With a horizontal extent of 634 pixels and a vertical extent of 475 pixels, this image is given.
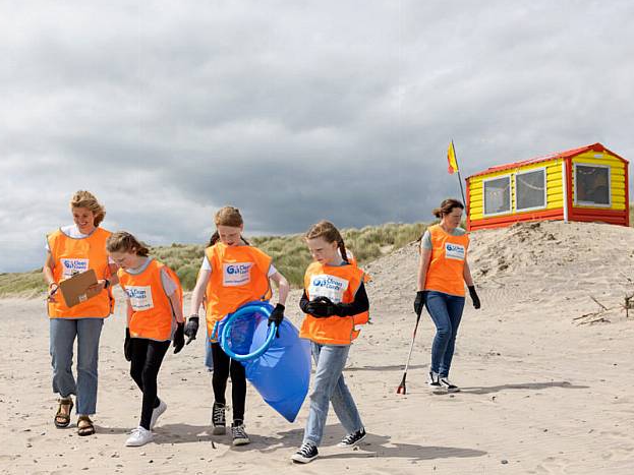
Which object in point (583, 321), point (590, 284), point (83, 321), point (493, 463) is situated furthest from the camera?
point (590, 284)

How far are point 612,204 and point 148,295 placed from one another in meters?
22.3

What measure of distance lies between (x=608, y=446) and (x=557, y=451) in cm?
46

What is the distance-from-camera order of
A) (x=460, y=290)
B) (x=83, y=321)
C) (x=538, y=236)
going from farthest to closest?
(x=538, y=236) → (x=460, y=290) → (x=83, y=321)

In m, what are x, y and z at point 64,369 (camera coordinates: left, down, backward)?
(2.36, 1.24, -6.00)

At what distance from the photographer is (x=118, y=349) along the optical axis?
13.0m

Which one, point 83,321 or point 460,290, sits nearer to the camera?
point 83,321

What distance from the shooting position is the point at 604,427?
5.94 metres

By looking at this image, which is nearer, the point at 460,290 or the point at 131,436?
the point at 131,436

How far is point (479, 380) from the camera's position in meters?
8.54

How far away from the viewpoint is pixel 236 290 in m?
5.52

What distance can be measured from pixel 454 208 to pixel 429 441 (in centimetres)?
288

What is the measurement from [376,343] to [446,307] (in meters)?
5.67

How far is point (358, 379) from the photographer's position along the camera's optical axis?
8.63 m

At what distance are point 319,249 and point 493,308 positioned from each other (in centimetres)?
1367

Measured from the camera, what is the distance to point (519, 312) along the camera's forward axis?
16.9m

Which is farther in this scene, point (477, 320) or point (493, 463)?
point (477, 320)

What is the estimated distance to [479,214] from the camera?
26083 mm

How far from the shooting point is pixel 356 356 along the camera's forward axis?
11071 mm

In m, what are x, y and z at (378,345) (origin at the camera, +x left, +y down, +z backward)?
(-1.17, 2.08, -12.68)

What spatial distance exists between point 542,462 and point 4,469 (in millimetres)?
4088

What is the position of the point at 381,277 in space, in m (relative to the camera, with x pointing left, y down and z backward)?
(-2.20, 1.37, -22.72)

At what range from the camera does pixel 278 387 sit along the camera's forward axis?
18.3 ft
